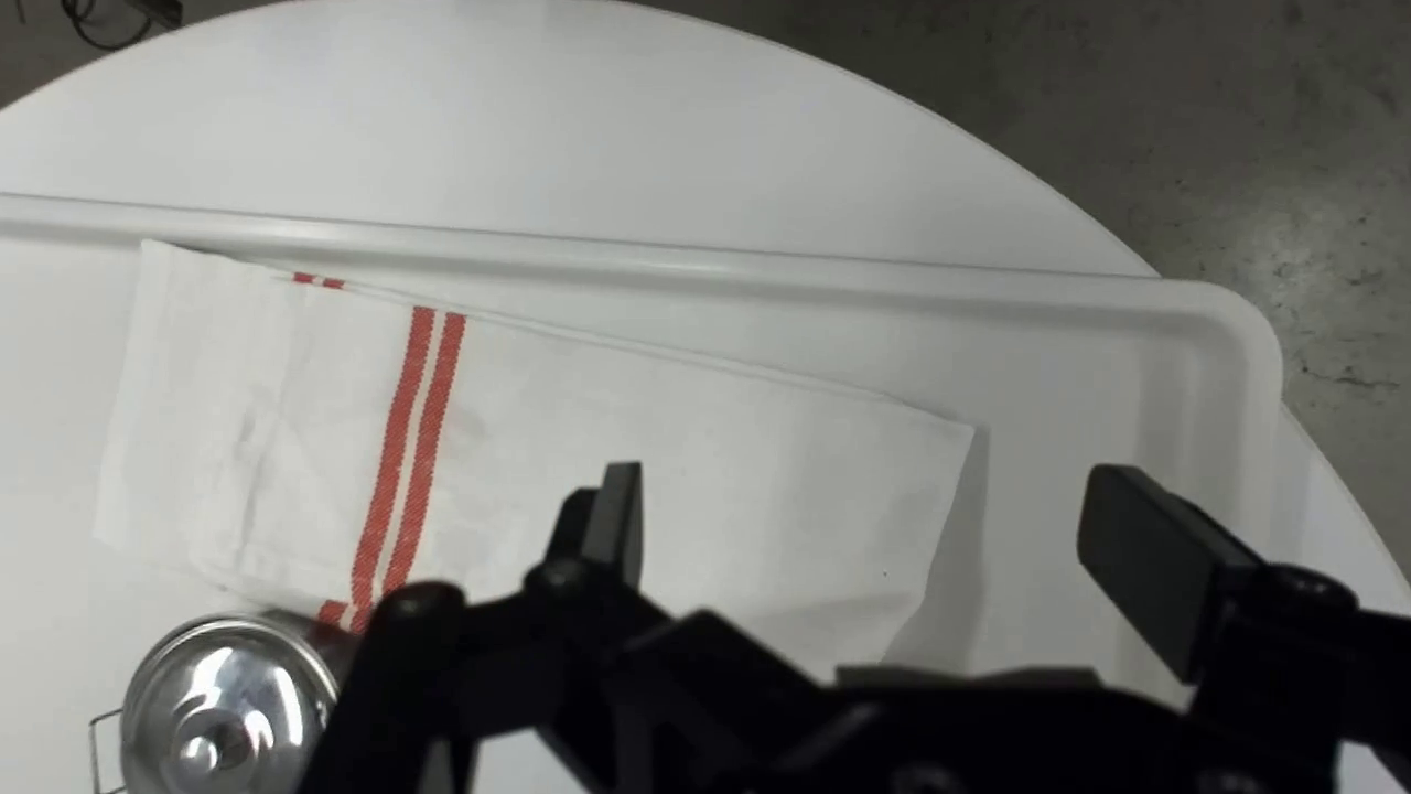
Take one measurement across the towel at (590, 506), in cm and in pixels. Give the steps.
Real size: about 37.5 cm
Edges: (114, 407), (926, 576)
Apparent size = sqrt((926 - 114)^2 + (576 - 407)^2) = 829 px
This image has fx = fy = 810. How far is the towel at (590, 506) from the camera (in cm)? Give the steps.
Depth = focal length * real size / apparent size = 810 * 37.5 / 829 = 36.6 cm
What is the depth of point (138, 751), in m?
0.330
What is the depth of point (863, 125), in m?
0.332
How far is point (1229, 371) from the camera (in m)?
0.286
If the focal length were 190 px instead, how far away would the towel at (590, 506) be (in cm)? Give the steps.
Depth = focal length * real size / apparent size = 190 * 37.5 / 829 = 8.6 cm
